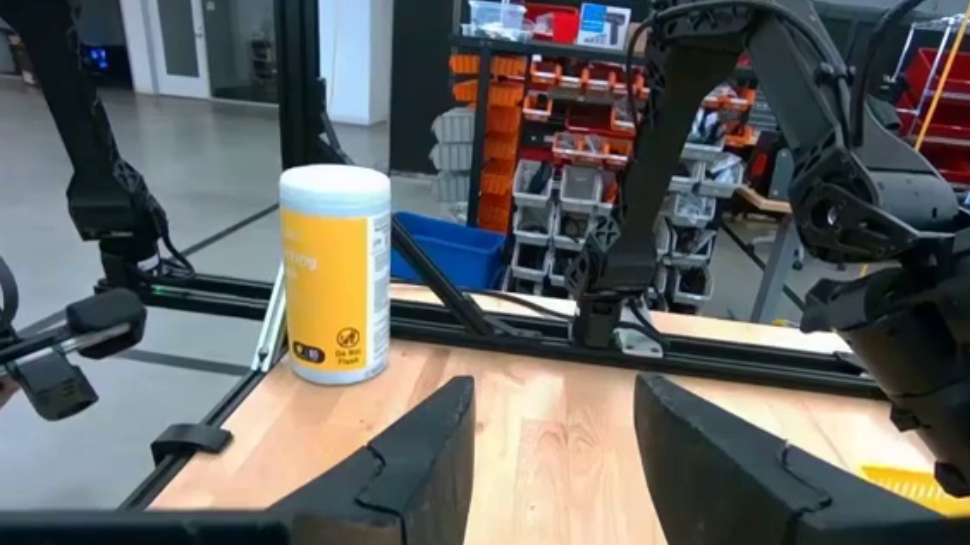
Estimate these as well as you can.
**Question:** Along the approach direction, how far is the large white-topped yellow container near <334, 196> past the fingertips? In meters, please.
**Answer:** 0.42 m

**Question:** Where's the large white-topped yellow container near <334, 196> relative to the claw, left or right?
**Answer:** left

